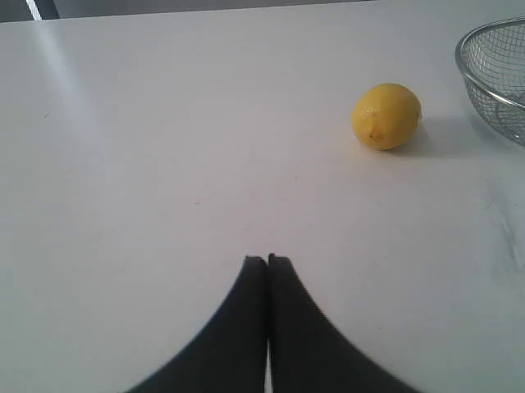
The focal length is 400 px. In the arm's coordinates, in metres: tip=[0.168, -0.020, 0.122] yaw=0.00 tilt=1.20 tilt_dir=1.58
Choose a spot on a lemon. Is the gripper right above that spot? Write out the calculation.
Lemon: pixel (386, 115)
Going straight down, the gripper lands: below the image
Offset right in the image ~ 0.101 m
Offset up in the image ~ 0.218 m
Image right, in the arm's axes = (cos(yaw), sin(yaw)) = (cos(0.00), sin(0.00)) = (1.000, 0.000)
Image up, in the arm's axes = (-sin(yaw), cos(yaw)) = (0.000, 1.000)
Move = offset right * image right + offset up * image up = 0.101 * (1.000, 0.000) + 0.218 * (0.000, 1.000) = (0.101, 0.218) m
Target = tip + move = (0.168, -0.020) + (0.101, 0.218) = (0.269, 0.198) m
Distance to move = sqrt(0.101**2 + 0.218**2) = 0.240 m
Lined up (within 0.02 m)? 0.240 >= 0.02, so no
